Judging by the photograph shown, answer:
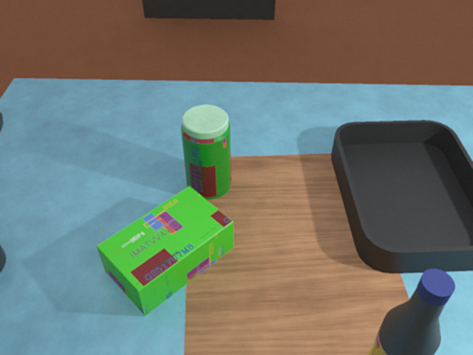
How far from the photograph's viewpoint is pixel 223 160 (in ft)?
2.500

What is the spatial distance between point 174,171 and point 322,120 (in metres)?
0.335

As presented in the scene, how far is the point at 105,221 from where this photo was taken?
30.93 inches

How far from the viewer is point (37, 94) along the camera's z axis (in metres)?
1.050

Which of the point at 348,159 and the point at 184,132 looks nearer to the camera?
the point at 184,132

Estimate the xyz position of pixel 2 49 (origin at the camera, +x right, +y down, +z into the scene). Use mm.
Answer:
(-1346, -738, 2683)

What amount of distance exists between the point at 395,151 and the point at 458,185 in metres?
0.130

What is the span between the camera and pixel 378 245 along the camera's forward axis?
26.89 inches

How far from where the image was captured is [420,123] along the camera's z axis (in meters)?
0.890

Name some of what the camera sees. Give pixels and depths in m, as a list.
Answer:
- bottle (416, 319): 0.458 m
- box (166, 248): 0.663 m

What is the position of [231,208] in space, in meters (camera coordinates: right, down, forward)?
(-0.008, 0.053, 0.806)

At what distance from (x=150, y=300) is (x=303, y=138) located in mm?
460

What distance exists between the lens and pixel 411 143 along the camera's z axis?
92.3 centimetres

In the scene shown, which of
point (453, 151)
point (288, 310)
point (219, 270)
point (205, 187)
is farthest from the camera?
point (453, 151)

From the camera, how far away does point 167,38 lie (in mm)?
2775

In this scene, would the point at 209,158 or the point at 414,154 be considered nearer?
the point at 209,158

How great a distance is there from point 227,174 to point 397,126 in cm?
35.2

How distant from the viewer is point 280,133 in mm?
951
